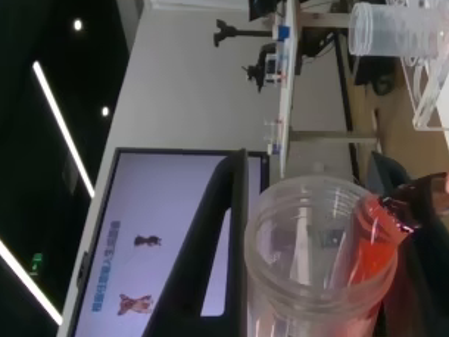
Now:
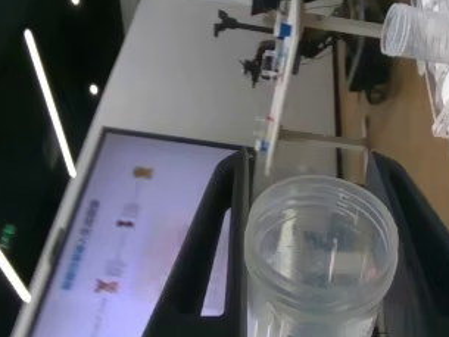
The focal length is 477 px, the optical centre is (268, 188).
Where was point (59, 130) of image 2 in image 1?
[76, 155]
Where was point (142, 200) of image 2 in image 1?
[160, 217]
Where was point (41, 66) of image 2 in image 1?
[52, 95]
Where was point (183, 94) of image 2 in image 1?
[191, 107]
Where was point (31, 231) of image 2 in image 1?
[60, 257]
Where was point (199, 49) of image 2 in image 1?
[202, 60]
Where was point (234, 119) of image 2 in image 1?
[244, 126]
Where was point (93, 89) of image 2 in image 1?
[104, 111]
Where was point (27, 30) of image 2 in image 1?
[35, 62]
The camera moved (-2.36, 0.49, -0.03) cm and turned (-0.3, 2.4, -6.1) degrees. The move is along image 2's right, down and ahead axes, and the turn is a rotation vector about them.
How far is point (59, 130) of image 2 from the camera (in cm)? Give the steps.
In image 1: (76, 155)
Lens distortion: small
With the camera's turn undone = (76, 155) rotated by (0.3, -2.4, 6.1) degrees = (57, 130)
Parallax in x = 57 - 59 = -2 px, too small to triangulate
Depth ≈ 510.2 cm
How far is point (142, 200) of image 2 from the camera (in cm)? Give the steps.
In image 1: (160, 217)
Lens distortion: small
With the camera's turn undone = (160, 217) rotated by (0.3, -2.4, 6.1) degrees = (136, 202)
Parallax in x = 136 - 142 = -6 px, too small to triangulate
Depth ≈ 320.8 cm
